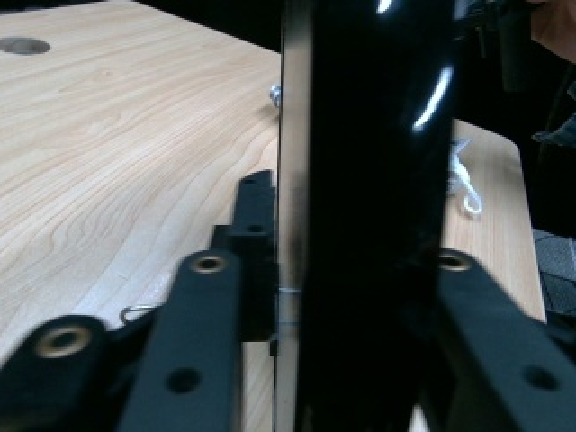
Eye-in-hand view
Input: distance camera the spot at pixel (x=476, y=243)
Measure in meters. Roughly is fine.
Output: 0.30 m
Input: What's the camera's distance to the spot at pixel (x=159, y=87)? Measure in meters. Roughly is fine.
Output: 0.39 m
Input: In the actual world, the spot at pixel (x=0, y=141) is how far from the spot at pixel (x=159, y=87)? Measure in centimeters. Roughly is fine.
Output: 16 cm
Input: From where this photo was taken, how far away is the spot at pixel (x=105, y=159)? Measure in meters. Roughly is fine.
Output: 0.28 m
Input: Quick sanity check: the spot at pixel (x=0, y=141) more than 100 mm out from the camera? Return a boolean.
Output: True
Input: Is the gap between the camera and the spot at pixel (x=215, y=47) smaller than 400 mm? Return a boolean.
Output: False
